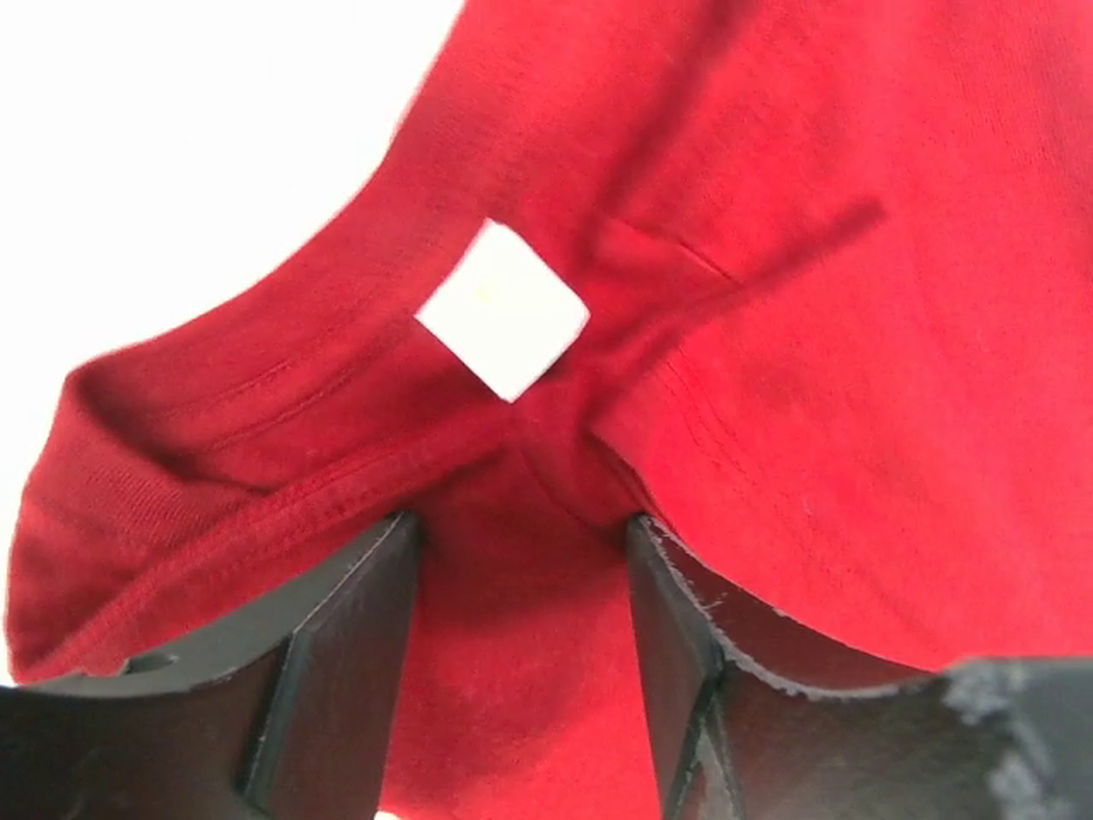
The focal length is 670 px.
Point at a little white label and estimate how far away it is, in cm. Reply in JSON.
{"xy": [502, 311], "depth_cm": 12.9}
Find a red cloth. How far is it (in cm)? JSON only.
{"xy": [813, 212], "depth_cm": 13.2}
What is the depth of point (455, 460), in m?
0.136
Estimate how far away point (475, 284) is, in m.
0.127
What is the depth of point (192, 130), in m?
0.120
